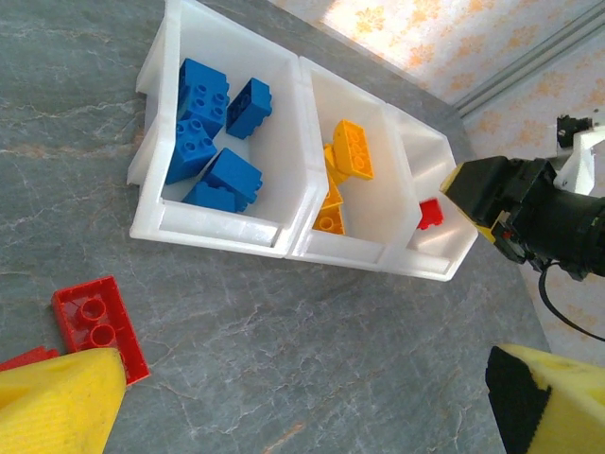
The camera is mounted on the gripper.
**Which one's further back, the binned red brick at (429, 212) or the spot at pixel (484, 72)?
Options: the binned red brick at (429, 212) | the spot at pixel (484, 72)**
the spot at pixel (484, 72)

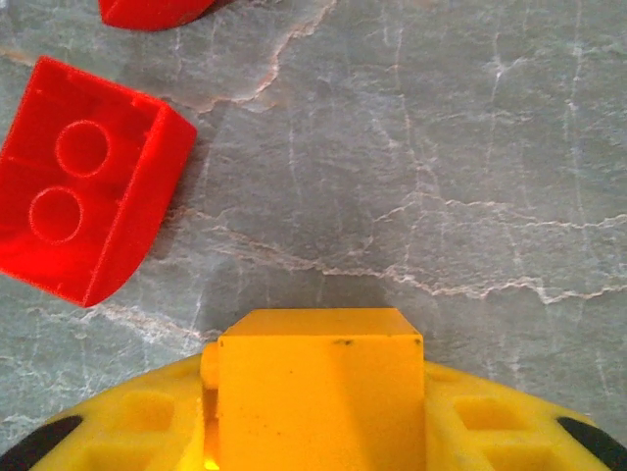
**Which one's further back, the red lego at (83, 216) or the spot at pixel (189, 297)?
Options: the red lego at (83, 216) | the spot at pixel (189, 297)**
the spot at pixel (189, 297)

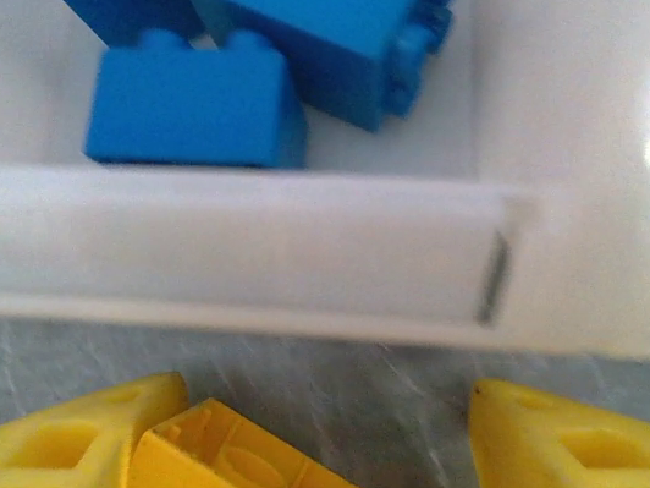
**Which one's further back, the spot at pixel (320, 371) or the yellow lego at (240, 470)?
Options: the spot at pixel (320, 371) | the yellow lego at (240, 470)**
the spot at pixel (320, 371)

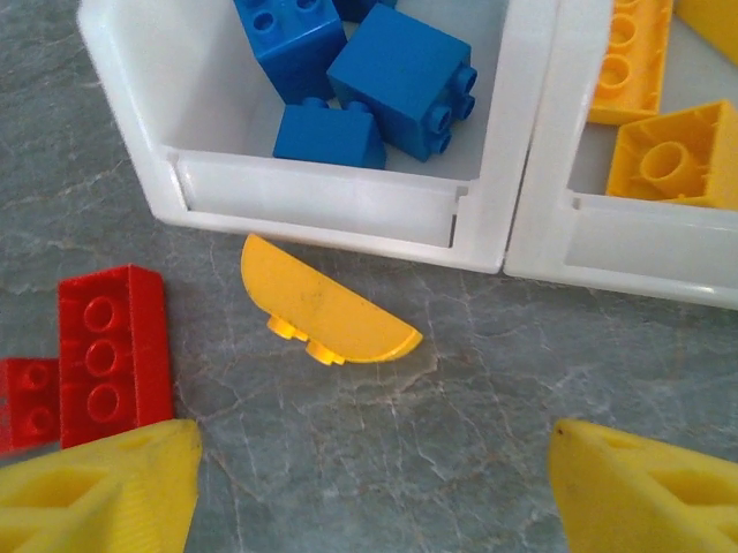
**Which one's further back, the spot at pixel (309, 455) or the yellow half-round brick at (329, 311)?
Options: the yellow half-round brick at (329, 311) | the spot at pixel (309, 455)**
the spot at pixel (309, 455)

